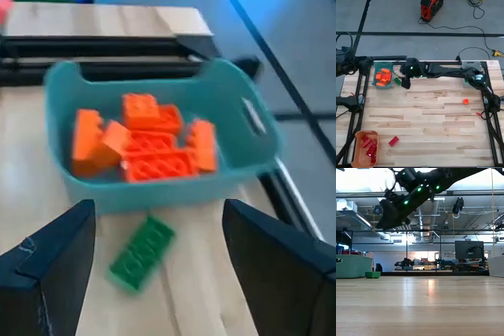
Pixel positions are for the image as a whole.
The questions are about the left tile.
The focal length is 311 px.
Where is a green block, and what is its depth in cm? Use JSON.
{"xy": [141, 252], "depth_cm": 26.3}
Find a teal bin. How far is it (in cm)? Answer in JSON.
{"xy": [252, 127], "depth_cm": 31.7}
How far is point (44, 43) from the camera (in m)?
0.40
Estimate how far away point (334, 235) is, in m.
1.32
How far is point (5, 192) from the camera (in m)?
0.30
